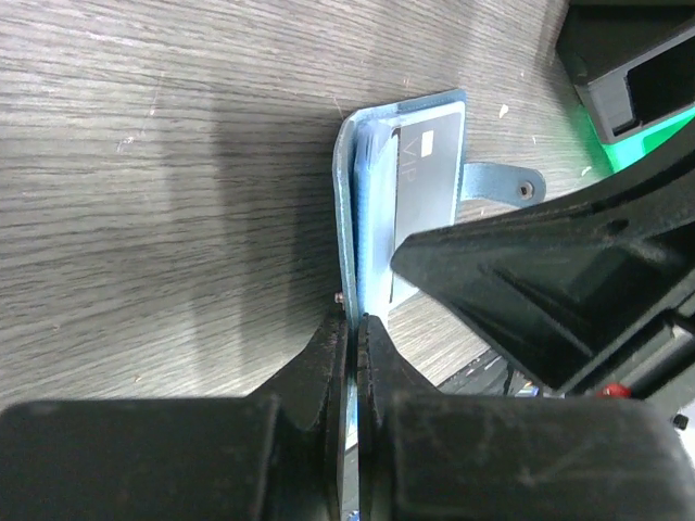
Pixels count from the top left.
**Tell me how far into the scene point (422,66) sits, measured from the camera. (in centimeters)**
Roughly 20.4 cm from the viewpoint.

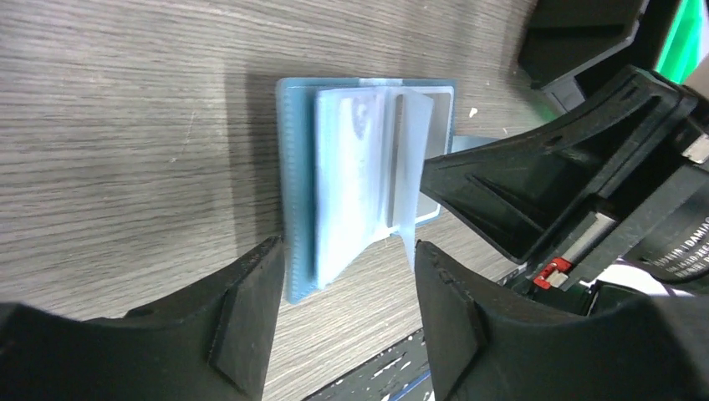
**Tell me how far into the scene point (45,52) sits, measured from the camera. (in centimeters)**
Roughly 10.9 cm from the viewpoint.

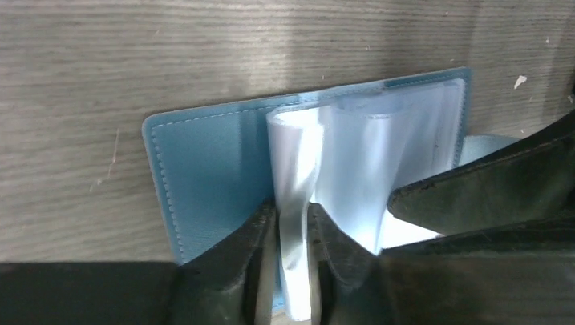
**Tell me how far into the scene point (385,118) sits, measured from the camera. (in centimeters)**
Roughly 14.9 cm from the viewpoint.

